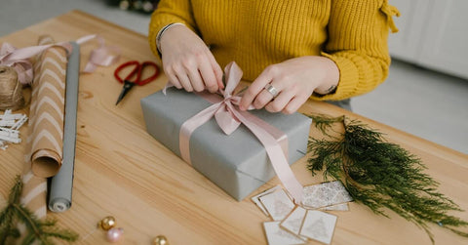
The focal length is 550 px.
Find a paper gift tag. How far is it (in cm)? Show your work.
Position in the image: (326, 194)
Edges: (304, 197), (347, 192)
Apparent span = √((347 − 304)² + (197 − 192)²) = 43 px
True span ≈ 7.3 cm
Distance from the camera = focal length × true span / apparent span = 550 × 7.3 / 43 = 93.4 cm
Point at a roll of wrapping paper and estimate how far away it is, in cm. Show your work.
Position in the image: (29, 179)
Edges: (33, 212), (39, 38)
Apparent span = √((39 − 33)² + (212 − 38)²) = 174 px
True span ≈ 28.6 cm
Distance from the camera = focal length × true span / apparent span = 550 × 28.6 / 174 = 90.4 cm
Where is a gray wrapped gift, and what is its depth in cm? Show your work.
Position in the image: (217, 146)
Edges: (143, 115), (299, 158)
Apparent span = √((299 − 143)² + (158 − 115)²) = 162 px
True span ≈ 27.5 cm
Distance from the camera = focal length × true span / apparent span = 550 × 27.5 / 162 = 93.4 cm
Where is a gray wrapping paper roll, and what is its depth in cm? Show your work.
Position in the image: (68, 140)
Edges: (60, 210), (76, 44)
Apparent span = √((76 − 60)² + (210 − 44)²) = 167 px
True span ≈ 28.6 cm
Distance from the camera = focal length × true span / apparent span = 550 × 28.6 / 167 = 94.2 cm
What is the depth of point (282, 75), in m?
0.98
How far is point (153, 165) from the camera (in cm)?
100.3
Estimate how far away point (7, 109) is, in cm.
111.4
